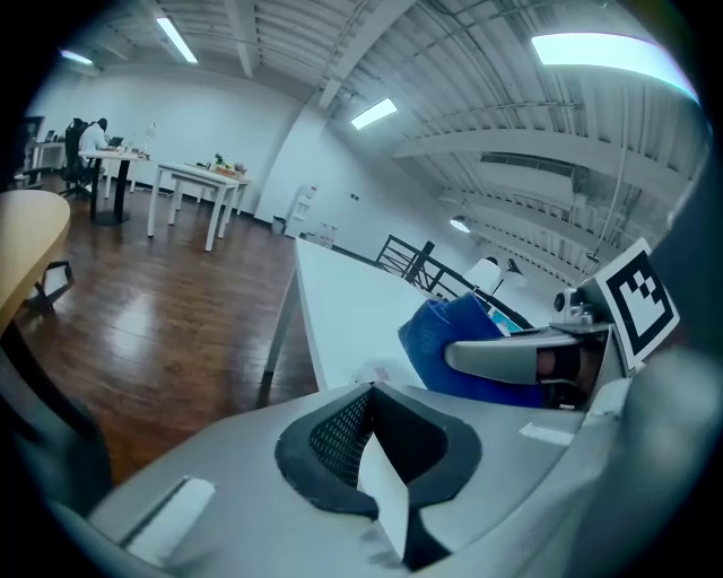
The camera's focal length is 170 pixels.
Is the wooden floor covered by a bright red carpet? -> No, it's bare.
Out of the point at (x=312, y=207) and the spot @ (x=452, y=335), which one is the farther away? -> point at (x=312, y=207)
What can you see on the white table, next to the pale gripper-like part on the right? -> A blue, fabric-like item
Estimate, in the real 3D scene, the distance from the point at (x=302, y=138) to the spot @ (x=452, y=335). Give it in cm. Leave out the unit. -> 377
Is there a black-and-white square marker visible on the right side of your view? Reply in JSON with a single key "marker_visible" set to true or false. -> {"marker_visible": true}
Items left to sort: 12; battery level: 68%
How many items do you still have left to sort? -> 12 items
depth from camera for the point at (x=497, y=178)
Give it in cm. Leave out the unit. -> 188
